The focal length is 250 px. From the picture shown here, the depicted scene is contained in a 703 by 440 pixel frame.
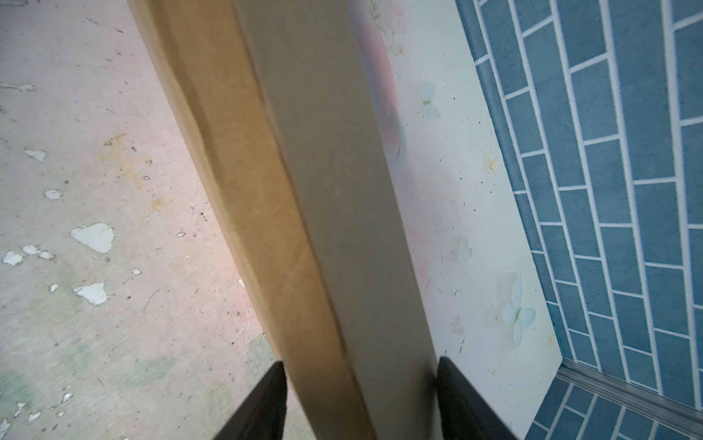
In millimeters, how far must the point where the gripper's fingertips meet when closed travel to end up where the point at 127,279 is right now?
182

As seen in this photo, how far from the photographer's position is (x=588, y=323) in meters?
0.48

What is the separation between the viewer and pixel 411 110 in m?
0.30

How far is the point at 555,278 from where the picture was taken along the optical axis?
1.593 ft

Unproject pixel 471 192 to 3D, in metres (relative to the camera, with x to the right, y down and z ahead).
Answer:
(0.168, -0.052, 0.366)

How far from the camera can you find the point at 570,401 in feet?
1.76

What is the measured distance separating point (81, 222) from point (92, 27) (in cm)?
11.9

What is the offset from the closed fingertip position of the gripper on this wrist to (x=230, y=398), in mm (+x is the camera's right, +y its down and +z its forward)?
(-107, 83, 116)

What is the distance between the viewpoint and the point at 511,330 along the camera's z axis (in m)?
0.43

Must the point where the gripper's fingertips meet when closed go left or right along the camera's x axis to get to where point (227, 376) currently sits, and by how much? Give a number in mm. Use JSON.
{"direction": "left", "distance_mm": 109}

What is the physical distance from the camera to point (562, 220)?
1.371 feet

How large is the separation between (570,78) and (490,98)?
10.3cm

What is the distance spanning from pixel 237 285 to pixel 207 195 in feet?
0.24

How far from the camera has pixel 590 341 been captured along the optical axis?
0.50 m

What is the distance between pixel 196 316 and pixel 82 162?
0.402 ft

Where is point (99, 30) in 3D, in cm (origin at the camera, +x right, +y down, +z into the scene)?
(-17.1, -12.4, 16.5)

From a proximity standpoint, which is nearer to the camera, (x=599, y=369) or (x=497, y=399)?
(x=497, y=399)

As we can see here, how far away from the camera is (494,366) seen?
41.0cm

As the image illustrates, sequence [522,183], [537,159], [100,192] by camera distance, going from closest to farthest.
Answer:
1. [100,192]
2. [537,159]
3. [522,183]

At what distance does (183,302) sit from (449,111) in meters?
0.36

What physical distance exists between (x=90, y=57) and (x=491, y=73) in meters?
0.46

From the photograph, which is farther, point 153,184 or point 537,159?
point 537,159

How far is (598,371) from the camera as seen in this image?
1.719 feet

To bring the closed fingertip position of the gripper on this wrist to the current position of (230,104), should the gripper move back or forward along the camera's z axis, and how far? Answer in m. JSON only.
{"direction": "back", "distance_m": 0.039}

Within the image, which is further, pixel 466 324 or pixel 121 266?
pixel 466 324

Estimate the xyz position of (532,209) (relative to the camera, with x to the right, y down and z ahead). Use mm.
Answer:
(316, -35, 448)

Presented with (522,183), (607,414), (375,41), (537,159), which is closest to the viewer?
(375,41)
